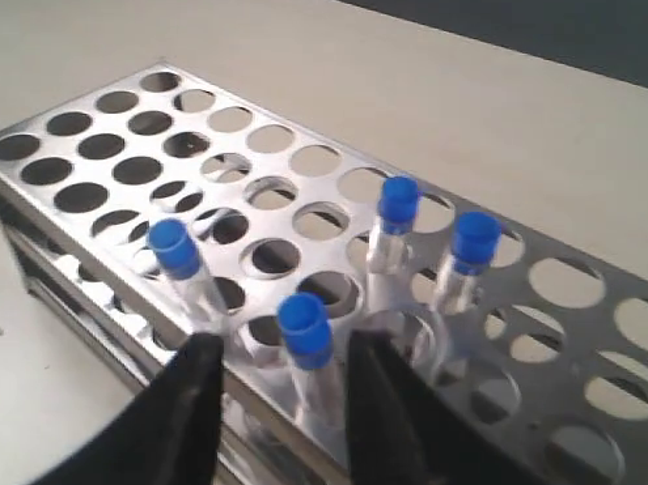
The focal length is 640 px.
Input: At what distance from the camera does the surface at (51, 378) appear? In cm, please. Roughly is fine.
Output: Close to 29 cm.
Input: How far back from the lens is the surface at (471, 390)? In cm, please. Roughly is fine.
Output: 18 cm, roughly.
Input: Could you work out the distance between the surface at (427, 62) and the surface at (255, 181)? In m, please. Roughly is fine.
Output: Approximately 0.31 m.
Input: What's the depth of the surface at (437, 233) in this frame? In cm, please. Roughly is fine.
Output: 23 cm.
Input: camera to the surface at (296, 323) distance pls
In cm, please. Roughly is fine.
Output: Around 15 cm.
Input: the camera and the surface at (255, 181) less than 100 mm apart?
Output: Nope
